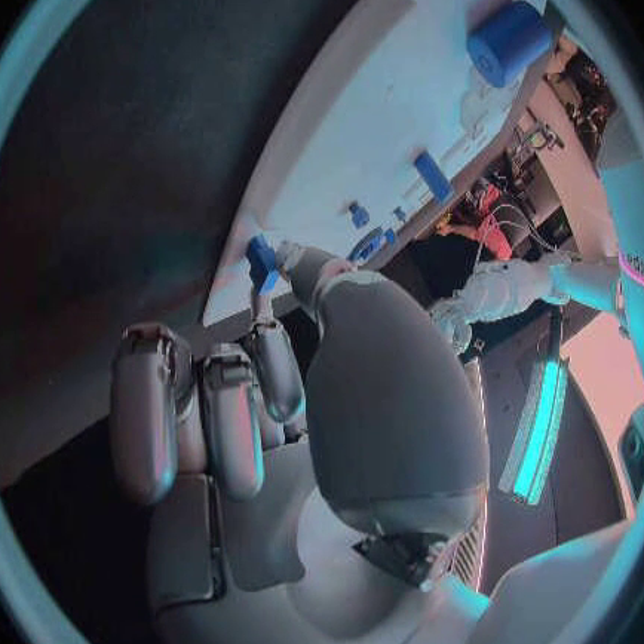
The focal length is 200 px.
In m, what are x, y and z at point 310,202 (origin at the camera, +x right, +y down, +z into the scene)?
(-0.006, -0.055, 0.107)

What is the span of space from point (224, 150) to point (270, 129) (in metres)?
0.023

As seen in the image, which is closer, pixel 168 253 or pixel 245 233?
pixel 168 253

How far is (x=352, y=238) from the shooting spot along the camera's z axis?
0.248 metres

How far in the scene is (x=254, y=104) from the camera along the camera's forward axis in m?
0.060

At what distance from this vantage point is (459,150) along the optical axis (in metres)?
0.183

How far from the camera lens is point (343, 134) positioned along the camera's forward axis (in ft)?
0.252

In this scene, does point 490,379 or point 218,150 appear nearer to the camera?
point 218,150

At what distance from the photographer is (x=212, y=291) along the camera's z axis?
138mm

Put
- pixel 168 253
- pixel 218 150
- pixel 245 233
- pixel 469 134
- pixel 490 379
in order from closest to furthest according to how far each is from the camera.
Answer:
1. pixel 218 150
2. pixel 168 253
3. pixel 245 233
4. pixel 469 134
5. pixel 490 379

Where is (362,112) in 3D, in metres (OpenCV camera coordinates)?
(0.019, -0.075, 0.070)

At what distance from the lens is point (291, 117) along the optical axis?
0.069 m

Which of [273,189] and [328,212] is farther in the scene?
[328,212]

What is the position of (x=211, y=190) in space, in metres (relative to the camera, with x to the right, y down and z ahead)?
(-0.053, -0.051, 0.080)

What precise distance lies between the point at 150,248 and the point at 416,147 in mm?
180

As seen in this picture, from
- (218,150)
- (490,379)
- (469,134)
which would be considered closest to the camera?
(218,150)

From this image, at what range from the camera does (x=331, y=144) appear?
79mm

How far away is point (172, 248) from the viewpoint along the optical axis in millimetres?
88

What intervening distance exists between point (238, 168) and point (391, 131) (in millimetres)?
85

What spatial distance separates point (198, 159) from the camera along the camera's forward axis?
6.3 cm

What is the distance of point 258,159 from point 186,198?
38 mm

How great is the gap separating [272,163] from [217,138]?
27 millimetres

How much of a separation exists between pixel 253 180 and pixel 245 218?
0.020 meters
